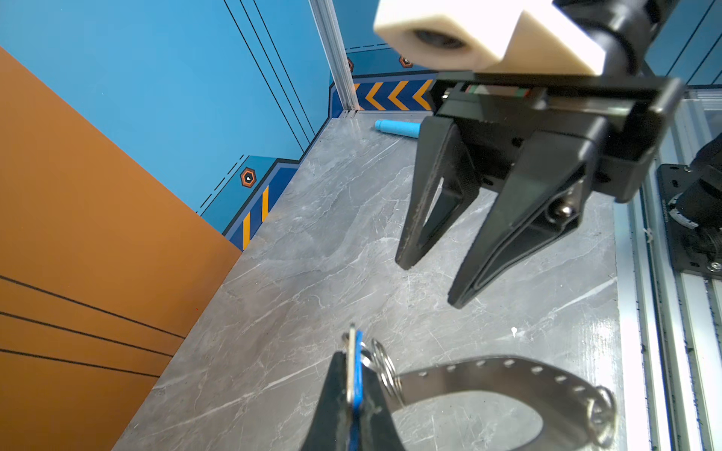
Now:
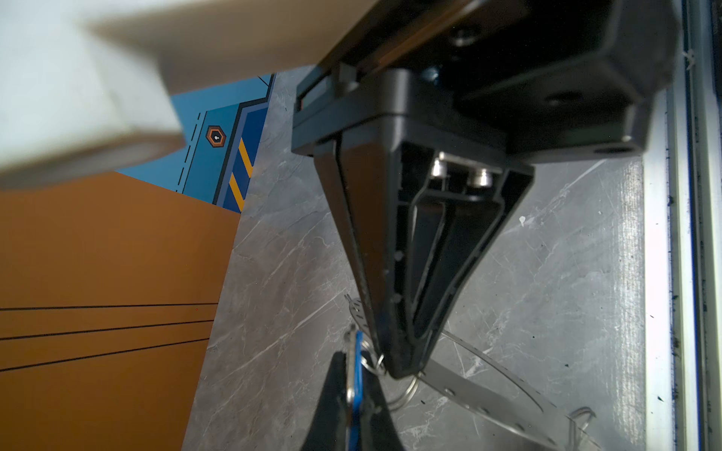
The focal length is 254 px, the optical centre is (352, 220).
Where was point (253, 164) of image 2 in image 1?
[269, 210]
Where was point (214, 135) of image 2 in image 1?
[247, 176]
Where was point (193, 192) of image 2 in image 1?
[209, 218]
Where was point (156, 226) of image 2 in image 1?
[165, 238]
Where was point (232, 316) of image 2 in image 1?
[196, 357]
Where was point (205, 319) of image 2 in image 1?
[165, 352]
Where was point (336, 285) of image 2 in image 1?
[322, 350]
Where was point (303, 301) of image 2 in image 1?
[281, 359]
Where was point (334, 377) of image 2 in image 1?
on the gripper
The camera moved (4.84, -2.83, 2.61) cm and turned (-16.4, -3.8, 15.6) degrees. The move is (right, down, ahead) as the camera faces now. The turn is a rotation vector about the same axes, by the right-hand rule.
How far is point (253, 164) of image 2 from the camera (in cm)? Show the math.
Match in image 1: (269, 210)
Lens distortion: small
With the camera's turn undone = (269, 210) rotated by (16.4, 3.8, -15.6) degrees = (275, 158)
Disparity in x = 275 - 253 = 22 px
Pixels from centre = 275 - 352 = -77 px
Depth = (focal length * move right - pixels from centre * move ahead) / disparity = (254 * 4.84 - (-77) * 2.61) / 22 = (1229.36 - (-200.97)) / 22 = 1430.33 / 22 = 65.0 cm
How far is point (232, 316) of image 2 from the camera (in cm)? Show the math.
Match in image 1: (196, 357)
Lens distortion: small, but non-square pixels can throw off triangulation
Depth: about 56.0 cm
